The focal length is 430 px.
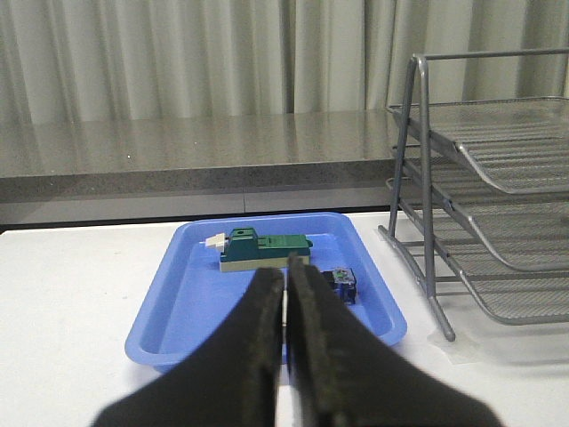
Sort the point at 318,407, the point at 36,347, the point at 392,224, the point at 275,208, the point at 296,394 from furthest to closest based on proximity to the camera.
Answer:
1. the point at 275,208
2. the point at 392,224
3. the point at 36,347
4. the point at 296,394
5. the point at 318,407

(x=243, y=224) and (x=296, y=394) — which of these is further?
(x=243, y=224)

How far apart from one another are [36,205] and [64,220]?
0.05 m

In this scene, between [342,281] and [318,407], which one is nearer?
[318,407]

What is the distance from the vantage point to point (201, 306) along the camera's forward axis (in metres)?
0.51

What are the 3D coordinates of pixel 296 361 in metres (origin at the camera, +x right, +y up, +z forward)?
(0.002, -0.036, 0.094)

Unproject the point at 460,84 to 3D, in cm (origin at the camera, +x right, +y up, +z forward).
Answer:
(52.9, 33.0, 132.3)

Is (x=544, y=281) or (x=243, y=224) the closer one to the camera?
(x=544, y=281)

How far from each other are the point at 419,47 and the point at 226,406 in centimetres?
141.5

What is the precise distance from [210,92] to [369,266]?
0.98 metres

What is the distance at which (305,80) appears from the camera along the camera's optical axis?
1321mm

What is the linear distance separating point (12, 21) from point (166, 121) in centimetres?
48.5

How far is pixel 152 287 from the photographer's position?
50.1 centimetres

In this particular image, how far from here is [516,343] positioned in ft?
1.40

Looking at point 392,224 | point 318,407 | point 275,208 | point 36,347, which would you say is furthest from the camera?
point 275,208

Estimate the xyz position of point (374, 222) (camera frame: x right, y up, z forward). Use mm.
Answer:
(148, -48, 723)

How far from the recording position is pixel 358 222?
0.73 metres

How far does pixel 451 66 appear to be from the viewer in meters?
1.32

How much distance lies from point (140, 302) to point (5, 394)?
0.16 meters

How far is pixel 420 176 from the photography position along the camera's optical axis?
0.51 metres

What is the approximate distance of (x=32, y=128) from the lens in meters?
1.24

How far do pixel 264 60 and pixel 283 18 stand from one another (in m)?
0.13

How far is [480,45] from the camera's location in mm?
1340
